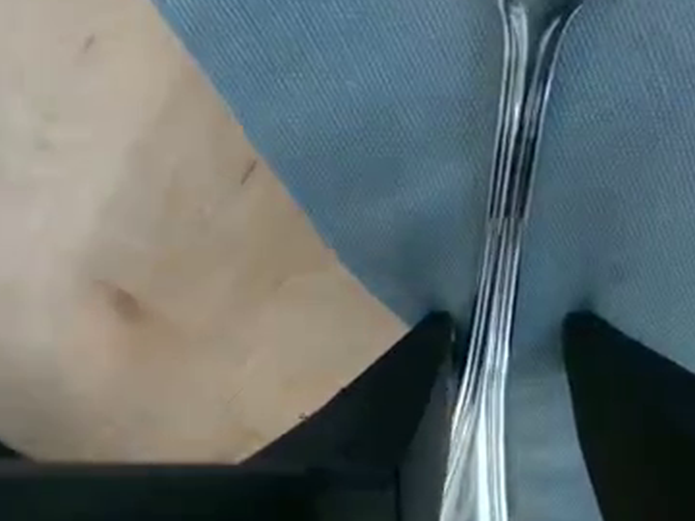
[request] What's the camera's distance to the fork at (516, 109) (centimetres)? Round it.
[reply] Looks like 9 centimetres.
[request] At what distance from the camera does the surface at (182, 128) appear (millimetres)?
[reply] I'd say 111 millimetres.
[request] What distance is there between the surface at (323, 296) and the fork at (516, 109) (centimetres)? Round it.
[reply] Best guess: 5 centimetres.
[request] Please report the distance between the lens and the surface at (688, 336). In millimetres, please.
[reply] Depth: 102 millimetres.
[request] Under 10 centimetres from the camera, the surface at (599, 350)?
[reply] Yep
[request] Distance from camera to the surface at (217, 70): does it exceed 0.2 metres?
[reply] Nope
